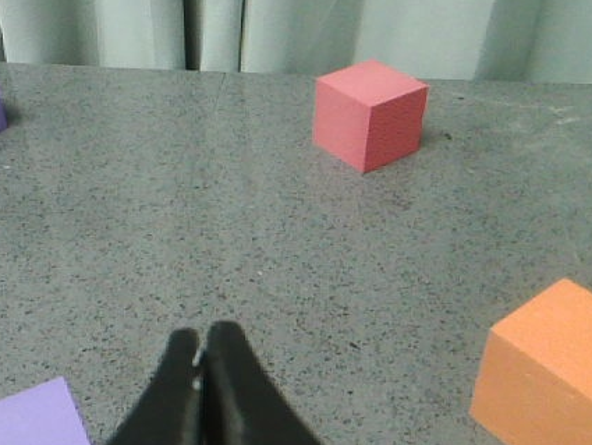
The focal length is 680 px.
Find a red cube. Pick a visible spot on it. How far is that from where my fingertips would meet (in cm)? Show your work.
Where the fingertips would meet: pixel (220, 379), depth ≈ 11.7 cm
Red cube: pixel (369, 105), depth ≈ 50.6 cm
Forward = object depth - fingertip depth = 50.6 - 11.7 = 38.9 cm
Right of the fingertips ≈ 12.0 cm
Down from the fingertips ≈ -9.5 cm
Straight-line distance = sqrt(forward^2 + right^2 + down^2) = sqrt(38.9^2 + 12.0^2 + (-9.5)^2) = 41.8 cm
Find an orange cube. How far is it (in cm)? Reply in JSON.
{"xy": [564, 380], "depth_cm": 29.4}
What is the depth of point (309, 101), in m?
0.642
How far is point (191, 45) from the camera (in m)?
0.715
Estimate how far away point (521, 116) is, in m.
0.606
